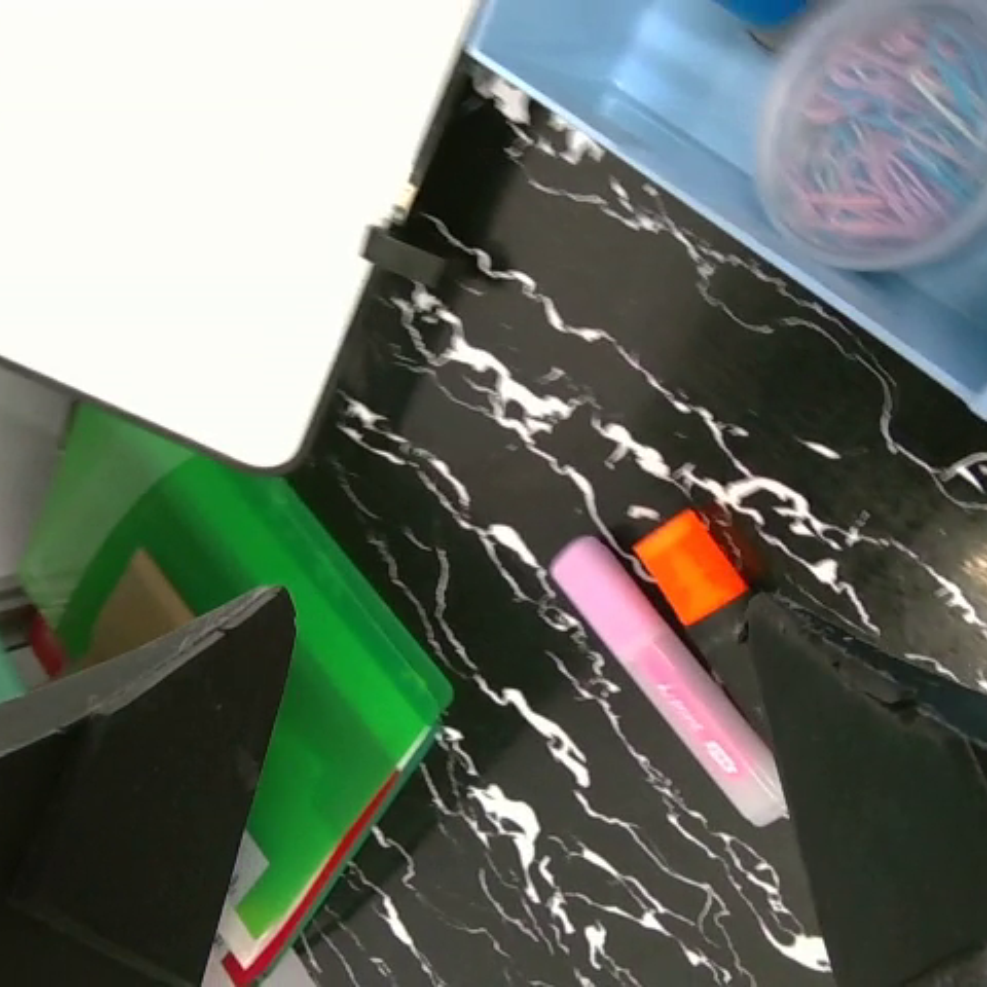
Q: State the lateral offset of the light blue bin @ (691,101) with respect to the gripper tips. Answer in centimetres.
A: Right: 5.2 cm
Q: Estimate how far the pink marker @ (661,669) sits to the left or right of the gripper tips. Answer in centimetres.
A: Right: 4.8 cm
Q: Distance from the jaw tips to the pink marker @ (661,669) along the approach axis, in centimetres?
A: 5.7 cm
Q: How much approach distance remains between the fingertips and the light blue bin @ (691,101), in centimetres?
A: 17.9 cm
